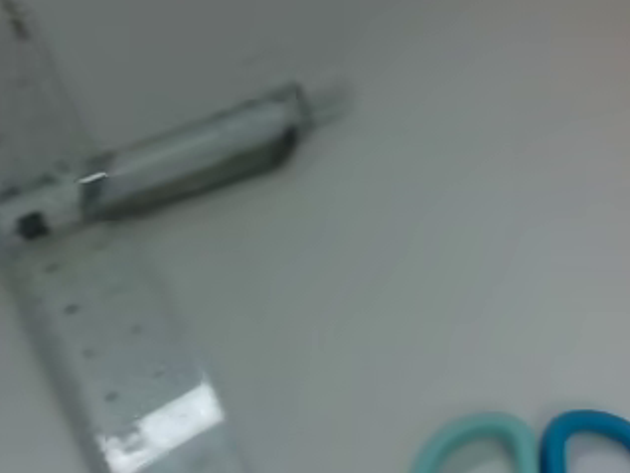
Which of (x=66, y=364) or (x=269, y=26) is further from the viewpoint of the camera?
(x=269, y=26)

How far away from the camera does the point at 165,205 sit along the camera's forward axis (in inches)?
10.28

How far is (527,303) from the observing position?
254mm

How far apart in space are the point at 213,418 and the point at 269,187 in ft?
0.17

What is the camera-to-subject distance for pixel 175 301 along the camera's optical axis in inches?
9.98

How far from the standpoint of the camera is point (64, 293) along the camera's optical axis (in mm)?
252

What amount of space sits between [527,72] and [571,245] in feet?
0.14

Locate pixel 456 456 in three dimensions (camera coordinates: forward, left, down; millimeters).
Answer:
(242, -29, 45)

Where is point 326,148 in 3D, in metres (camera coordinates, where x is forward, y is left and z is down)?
(0.268, -0.003, -0.019)

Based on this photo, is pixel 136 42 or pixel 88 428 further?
pixel 136 42

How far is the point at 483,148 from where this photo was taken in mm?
268

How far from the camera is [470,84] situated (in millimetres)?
274

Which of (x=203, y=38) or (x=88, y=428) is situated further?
(x=203, y=38)

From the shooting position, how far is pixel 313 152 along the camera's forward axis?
26.7cm

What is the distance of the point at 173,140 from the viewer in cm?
26.0

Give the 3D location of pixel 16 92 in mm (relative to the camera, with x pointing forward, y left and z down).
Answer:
(272, 66, -32)

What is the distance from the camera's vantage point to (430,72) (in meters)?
0.28

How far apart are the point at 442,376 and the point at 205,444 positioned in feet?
0.17

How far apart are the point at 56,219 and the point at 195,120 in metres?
0.04

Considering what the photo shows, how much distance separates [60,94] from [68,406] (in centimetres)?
7.2

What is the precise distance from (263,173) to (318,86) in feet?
0.08
